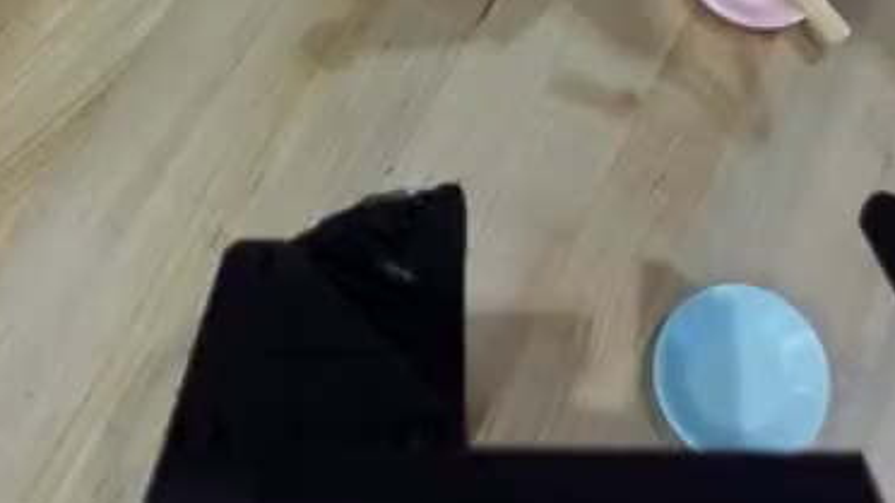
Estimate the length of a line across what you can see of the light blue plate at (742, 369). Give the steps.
Real size ≈ 7.9 cm
Edges: (653, 367), (828, 367)
Size in the image = 828 - 653 = 175 px
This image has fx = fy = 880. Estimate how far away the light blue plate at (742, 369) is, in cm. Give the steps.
Depth = focal length * real size / size in the image = 880 * 7.9 / 175 = 39.7 cm
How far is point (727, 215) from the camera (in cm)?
41.9
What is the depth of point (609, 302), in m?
0.404
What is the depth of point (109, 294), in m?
0.392
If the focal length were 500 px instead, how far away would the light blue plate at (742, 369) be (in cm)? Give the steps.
Depth = focal length * real size / size in the image = 500 * 7.9 / 175 = 22.6 cm
